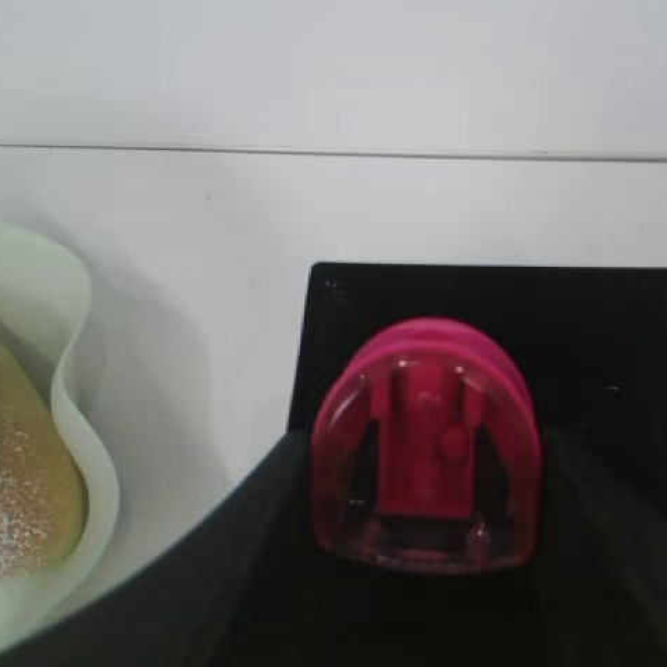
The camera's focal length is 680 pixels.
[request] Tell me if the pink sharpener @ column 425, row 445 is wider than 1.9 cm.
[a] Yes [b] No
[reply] a
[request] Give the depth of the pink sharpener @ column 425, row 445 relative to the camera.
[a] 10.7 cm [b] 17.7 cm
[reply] a
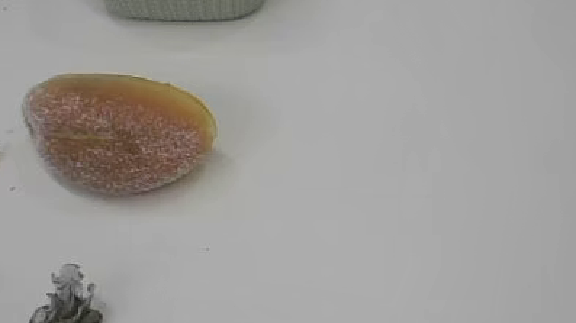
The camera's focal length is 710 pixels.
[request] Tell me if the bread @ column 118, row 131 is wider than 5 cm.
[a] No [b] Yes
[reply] b
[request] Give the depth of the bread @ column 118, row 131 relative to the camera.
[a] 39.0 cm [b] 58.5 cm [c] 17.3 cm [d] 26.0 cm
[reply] a
